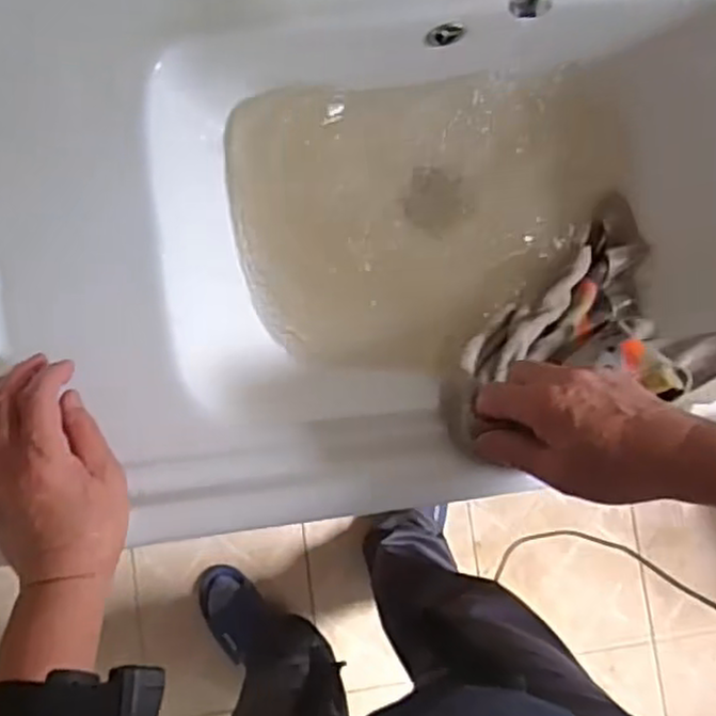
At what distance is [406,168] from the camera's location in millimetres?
654

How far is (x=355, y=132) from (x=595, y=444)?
1.108ft

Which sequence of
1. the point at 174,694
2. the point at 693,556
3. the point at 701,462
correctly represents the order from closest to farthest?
the point at 701,462 < the point at 174,694 < the point at 693,556

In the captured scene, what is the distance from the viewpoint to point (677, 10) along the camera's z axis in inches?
24.08

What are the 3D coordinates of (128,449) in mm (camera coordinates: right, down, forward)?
(-156, 61, 496)

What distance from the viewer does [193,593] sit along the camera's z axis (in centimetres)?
126.4

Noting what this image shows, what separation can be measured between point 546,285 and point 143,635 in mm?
936

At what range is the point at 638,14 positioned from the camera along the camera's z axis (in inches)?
24.59

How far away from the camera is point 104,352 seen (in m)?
0.515

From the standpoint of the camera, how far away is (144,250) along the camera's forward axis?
53.0cm

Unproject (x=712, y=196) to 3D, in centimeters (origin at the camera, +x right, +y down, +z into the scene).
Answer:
(28.1, -13.0, 63.2)

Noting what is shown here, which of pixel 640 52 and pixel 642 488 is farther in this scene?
pixel 640 52

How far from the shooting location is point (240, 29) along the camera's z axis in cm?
55.4

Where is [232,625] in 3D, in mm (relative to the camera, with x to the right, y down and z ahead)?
(-219, 452, 1271)

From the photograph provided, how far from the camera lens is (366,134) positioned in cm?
63.8

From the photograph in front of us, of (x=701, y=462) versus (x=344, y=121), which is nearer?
(x=701, y=462)

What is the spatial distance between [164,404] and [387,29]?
343mm

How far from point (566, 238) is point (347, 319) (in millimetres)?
204

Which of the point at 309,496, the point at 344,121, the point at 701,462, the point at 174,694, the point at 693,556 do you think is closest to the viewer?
the point at 701,462

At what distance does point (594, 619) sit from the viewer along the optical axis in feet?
4.421

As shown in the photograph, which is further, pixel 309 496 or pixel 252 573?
pixel 252 573

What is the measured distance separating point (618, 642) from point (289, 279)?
41.81 inches

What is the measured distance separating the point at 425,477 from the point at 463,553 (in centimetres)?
90.0
